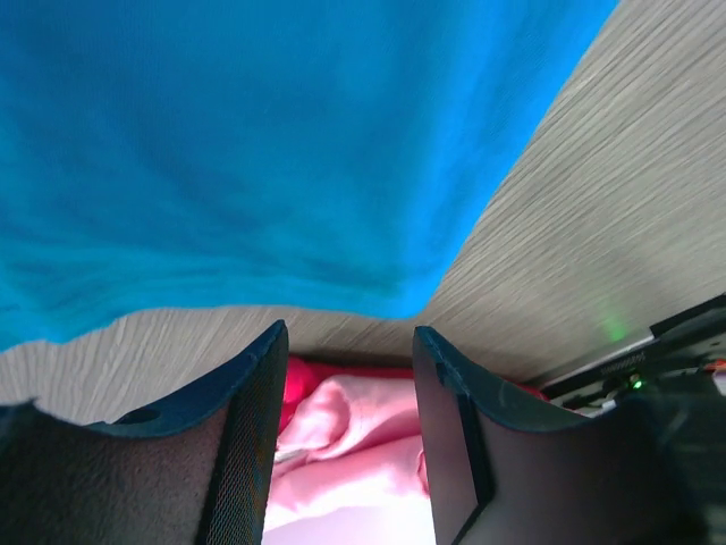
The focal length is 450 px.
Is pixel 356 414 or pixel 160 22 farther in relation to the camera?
pixel 356 414

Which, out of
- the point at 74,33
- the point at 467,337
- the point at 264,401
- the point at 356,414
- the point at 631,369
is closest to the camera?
the point at 74,33

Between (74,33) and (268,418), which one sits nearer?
(74,33)

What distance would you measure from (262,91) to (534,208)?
0.313 feet

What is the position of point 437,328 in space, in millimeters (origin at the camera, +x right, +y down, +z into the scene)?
(37, 27, 224)

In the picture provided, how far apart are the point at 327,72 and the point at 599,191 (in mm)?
98

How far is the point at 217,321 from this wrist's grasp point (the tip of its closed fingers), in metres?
0.07

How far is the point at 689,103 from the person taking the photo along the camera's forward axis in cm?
11.6

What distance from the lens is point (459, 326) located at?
22.6cm

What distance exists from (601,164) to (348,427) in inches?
6.05

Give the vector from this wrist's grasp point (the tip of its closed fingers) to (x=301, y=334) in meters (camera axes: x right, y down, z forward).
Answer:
(-0.026, 0.010, 0.062)

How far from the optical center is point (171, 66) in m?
0.09

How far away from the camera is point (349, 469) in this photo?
23.4 centimetres

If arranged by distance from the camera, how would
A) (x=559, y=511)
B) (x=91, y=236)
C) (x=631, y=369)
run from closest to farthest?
(x=559, y=511) → (x=91, y=236) → (x=631, y=369)

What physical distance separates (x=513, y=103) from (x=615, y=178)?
5.4 cm

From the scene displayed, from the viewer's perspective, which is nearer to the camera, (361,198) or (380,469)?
(361,198)

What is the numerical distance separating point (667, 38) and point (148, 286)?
0.16m

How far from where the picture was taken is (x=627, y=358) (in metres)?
0.30

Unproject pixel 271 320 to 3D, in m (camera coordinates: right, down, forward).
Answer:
(-0.040, 0.020, 0.195)

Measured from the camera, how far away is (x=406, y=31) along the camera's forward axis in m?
0.09

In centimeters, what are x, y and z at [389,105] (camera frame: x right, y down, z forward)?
(0.6, -4.0, 10.5)

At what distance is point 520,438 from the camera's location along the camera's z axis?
0.175 feet

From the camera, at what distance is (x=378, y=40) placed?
9.1cm

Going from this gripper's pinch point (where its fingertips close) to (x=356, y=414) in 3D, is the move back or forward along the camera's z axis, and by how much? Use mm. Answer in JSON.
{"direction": "forward", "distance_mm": 56}

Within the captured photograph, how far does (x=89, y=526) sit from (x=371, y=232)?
113mm

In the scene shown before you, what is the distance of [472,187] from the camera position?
13.1 centimetres

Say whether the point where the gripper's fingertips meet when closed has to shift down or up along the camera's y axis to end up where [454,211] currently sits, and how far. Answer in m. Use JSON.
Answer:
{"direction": "up", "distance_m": 0.038}
